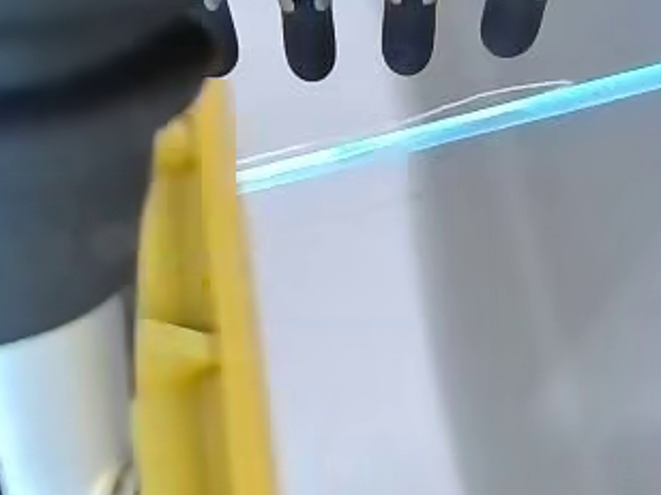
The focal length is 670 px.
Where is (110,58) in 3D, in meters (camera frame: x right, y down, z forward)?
(-0.019, -0.016, 0.058)

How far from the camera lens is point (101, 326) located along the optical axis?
77mm

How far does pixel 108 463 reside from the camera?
8.9 centimetres

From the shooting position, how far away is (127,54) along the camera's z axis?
2.32 inches

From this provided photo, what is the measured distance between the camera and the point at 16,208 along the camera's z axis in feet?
0.20

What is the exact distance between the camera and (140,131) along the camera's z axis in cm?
6.4

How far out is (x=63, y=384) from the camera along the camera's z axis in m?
0.08

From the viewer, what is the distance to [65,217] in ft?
0.21

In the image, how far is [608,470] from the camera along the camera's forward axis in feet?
1.39

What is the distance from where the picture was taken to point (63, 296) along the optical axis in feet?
0.23
